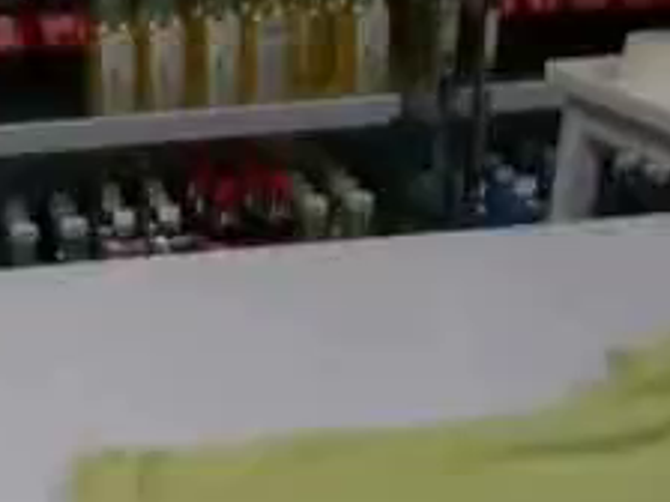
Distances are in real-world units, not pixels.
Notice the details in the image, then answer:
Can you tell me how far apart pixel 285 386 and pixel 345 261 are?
185 mm

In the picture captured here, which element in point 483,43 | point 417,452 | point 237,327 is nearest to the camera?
point 417,452

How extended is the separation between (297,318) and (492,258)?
0.165 meters

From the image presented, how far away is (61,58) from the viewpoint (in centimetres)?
134.4

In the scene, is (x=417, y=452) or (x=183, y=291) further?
(x=183, y=291)

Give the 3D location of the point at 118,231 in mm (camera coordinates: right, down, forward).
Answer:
(-310, -30, 1403)

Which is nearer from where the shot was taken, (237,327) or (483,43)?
(237,327)

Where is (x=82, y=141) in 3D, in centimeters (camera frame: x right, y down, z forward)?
(-34.5, -15.2, 134.0)

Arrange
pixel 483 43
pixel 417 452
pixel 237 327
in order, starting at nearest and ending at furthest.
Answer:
pixel 417 452
pixel 237 327
pixel 483 43

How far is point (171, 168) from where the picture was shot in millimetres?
1579

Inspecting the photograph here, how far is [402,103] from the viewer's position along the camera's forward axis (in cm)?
148.7

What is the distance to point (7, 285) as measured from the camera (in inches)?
25.04

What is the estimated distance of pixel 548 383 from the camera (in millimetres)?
547

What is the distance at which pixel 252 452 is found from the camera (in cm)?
46.2

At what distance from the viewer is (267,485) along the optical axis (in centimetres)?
43.7

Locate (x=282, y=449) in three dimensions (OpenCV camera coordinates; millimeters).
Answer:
(-25, 94, 467)

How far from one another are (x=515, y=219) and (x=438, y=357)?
1055 mm

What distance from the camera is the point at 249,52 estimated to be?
1.409 m

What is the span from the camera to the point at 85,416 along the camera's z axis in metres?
0.484

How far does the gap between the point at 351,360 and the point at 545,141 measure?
118.6cm

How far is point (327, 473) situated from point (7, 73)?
104.1 cm

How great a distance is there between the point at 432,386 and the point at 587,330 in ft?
0.404

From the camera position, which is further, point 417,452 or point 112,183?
point 112,183
